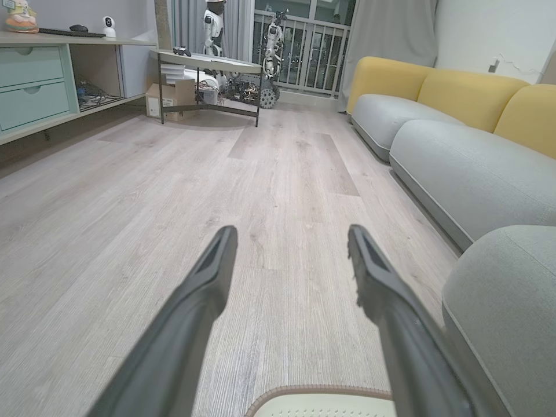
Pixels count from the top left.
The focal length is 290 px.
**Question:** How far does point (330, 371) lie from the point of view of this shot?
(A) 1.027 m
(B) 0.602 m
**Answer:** B

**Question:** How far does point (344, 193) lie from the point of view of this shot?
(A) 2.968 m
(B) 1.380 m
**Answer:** B

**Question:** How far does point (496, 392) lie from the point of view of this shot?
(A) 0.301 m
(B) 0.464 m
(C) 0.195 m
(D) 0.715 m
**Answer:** B

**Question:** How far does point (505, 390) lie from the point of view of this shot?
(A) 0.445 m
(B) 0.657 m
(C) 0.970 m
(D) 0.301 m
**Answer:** A

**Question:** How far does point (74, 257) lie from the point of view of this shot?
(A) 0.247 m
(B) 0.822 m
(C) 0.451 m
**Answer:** B

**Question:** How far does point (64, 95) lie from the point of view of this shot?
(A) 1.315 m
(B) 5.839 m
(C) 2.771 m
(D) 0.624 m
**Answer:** A

